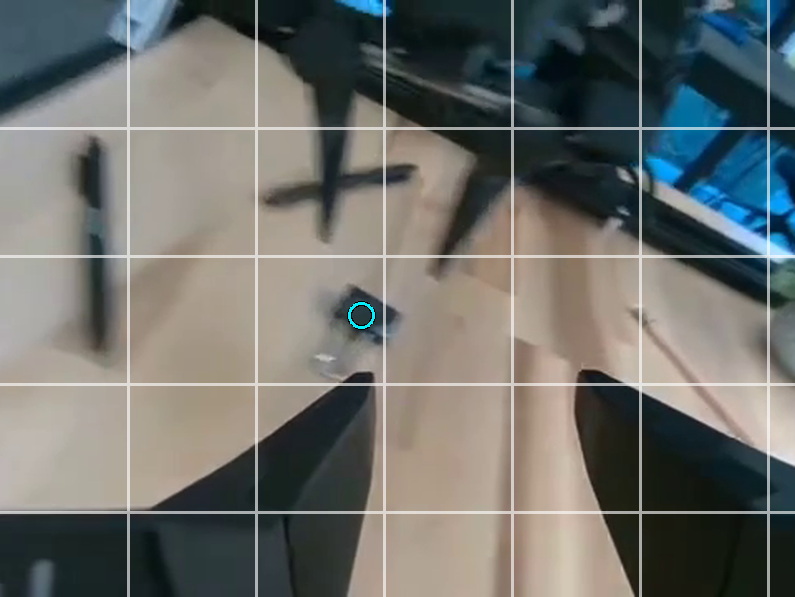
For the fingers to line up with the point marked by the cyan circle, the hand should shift 5 centimeters to the left.
